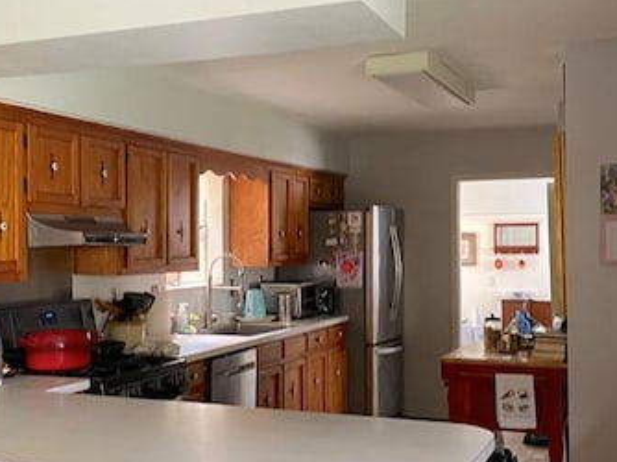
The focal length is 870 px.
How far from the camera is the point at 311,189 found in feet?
22.1

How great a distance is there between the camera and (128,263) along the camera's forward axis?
171 inches

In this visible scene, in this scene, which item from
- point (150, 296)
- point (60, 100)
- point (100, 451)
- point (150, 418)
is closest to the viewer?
point (100, 451)

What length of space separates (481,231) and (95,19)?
24.0 feet

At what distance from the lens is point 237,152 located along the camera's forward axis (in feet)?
17.9

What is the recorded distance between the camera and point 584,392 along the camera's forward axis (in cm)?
400

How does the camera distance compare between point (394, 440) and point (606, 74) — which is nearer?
point (394, 440)

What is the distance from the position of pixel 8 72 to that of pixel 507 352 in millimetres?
3064

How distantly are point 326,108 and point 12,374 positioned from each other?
9.67ft

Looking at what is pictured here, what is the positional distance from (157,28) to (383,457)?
1215 millimetres

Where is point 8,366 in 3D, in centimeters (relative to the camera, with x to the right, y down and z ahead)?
(-130, 59, 367)

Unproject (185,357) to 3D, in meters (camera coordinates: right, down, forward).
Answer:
(-0.63, 0.65, 4.37)

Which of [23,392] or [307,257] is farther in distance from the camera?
[307,257]

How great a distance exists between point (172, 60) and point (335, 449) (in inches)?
48.3

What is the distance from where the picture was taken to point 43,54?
2491 mm

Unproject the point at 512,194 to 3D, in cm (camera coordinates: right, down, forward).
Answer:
(207, -36, 903)

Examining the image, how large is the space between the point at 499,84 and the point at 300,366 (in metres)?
2.22

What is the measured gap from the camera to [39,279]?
4.15 m

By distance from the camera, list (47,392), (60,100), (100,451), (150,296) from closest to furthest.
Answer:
(100,451), (47,392), (60,100), (150,296)

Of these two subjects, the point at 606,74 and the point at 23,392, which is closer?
the point at 23,392

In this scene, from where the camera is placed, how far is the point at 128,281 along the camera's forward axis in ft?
16.3

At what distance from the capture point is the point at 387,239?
6.81 meters

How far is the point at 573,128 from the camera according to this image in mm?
4040
